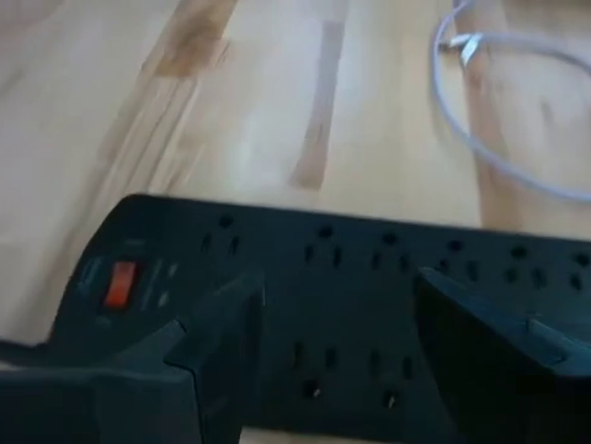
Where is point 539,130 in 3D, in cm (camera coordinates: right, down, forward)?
(16.7, -6.2, 26.2)

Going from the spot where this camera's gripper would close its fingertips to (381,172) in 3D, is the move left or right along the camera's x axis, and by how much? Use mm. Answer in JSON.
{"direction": "right", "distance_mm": 36}

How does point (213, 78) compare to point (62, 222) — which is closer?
point (62, 222)

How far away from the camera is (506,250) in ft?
0.60

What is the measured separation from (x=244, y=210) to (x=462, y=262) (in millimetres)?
105

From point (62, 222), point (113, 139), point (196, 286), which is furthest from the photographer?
point (113, 139)

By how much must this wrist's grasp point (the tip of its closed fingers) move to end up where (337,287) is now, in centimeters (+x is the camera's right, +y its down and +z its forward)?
(0.2, 1.0, 6.4)

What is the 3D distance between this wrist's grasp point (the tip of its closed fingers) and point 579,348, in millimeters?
55

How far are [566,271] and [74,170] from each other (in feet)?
0.88

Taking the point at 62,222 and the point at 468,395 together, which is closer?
the point at 468,395

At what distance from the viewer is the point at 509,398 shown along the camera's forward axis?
0.211 feet

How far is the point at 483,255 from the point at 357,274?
0.199 feet

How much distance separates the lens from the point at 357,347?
15.9 cm

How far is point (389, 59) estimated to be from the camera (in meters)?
0.30

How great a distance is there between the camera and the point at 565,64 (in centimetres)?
30.2

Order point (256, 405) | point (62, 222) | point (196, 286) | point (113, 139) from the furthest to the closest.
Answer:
1. point (113, 139)
2. point (62, 222)
3. point (196, 286)
4. point (256, 405)

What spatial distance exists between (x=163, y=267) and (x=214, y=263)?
0.02 m

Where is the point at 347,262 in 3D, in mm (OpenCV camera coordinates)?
(24, 18, 179)

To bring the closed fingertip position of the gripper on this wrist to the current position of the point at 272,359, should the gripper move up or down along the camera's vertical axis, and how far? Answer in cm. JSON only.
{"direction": "down", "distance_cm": 3.6}

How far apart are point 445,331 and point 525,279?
0.373ft

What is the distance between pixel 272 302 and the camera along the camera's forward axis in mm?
169

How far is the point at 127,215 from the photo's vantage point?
19.3 centimetres

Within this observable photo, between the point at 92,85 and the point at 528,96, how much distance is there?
30.9cm

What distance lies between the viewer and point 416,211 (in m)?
0.23

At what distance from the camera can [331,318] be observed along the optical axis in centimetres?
16.6

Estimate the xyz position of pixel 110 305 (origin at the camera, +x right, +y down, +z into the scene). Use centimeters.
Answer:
(-7.6, 3.4, 16.9)

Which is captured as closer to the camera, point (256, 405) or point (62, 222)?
point (256, 405)
